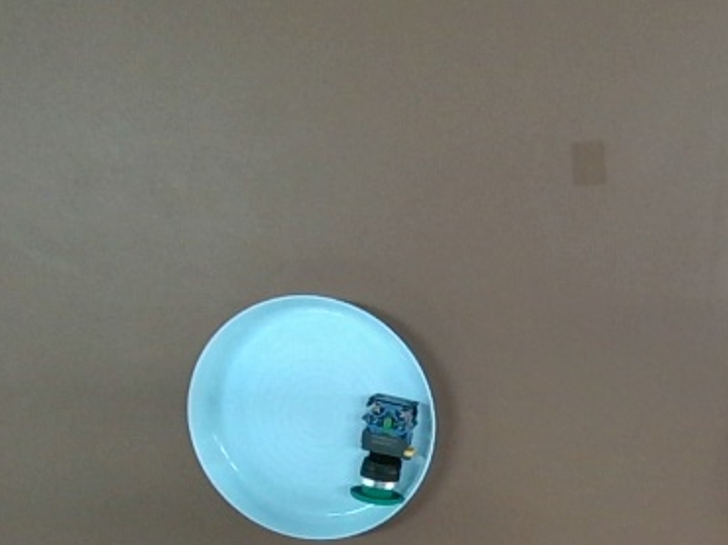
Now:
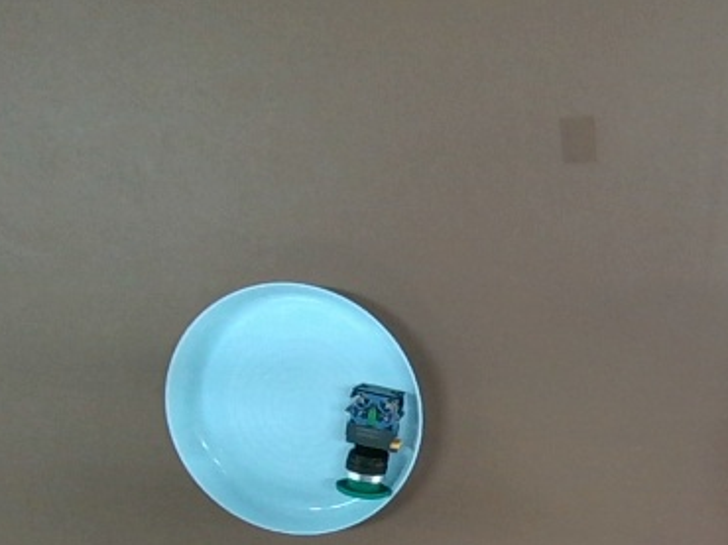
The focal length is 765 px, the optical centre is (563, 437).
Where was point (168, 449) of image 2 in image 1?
[188, 455]
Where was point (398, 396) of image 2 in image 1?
[412, 406]
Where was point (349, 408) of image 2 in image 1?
[365, 416]
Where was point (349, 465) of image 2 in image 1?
[363, 472]
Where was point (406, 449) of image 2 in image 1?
[418, 457]
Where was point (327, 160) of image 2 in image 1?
[348, 179]
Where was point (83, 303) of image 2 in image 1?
[110, 314]
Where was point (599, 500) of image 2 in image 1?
[605, 509]
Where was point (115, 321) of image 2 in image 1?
[140, 331]
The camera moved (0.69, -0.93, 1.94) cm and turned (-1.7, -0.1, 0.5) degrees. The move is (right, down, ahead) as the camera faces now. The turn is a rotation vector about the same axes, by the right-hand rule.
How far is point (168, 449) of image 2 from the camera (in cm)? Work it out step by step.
Match in image 1: (188, 455)
Lens distortion: small
Without the rotation = (188, 455) rotated by (1.7, 0.1, -0.5) degrees = (190, 436)
Disparity in x = 190 - 168 = 22 px
Pixels from centre = 190 - 563 = -373 px
Depth = (focal length * move right - pixels from centre * move ahead) / disparity = (765 * 0.69 - (-373) * 1.94) / 22 = (527.85 - (-723.62)) / 22 = 1251.47 / 22 = 56.9 cm
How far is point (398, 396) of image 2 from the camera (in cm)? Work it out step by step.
Match in image 1: (412, 406)
Lens distortion: small
Without the rotation = (412, 406) rotated by (1.7, 0.1, -0.5) degrees = (413, 385)
Disparity in x = 413 - 398 = 15 px
Pixels from centre = 413 - 563 = -150 px
Depth = (focal length * move right - pixels from centre * move ahead) / disparity = (765 * 0.69 - (-150) * 1.94) / 15 = (527.85 - (-291)) / 15 = 818.85 / 15 = 54.6 cm
